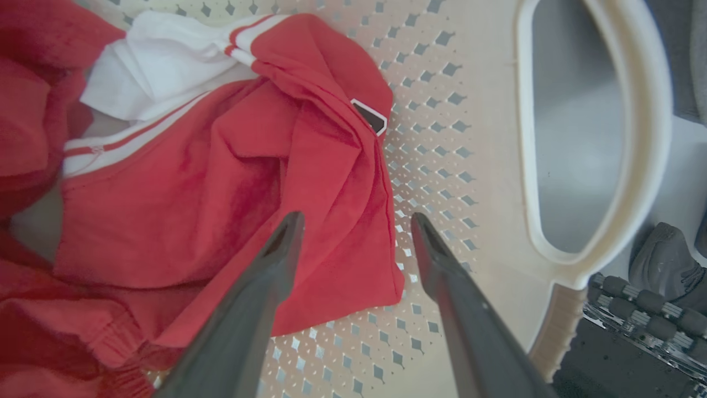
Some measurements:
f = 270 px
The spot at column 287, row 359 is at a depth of 17 centimetres.
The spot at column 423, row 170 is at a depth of 17 centimetres.
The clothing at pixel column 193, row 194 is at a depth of 15 centimetres.
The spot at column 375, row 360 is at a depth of 15 centimetres.
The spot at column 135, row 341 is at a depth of 12 centimetres.
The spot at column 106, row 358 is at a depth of 12 centimetres.
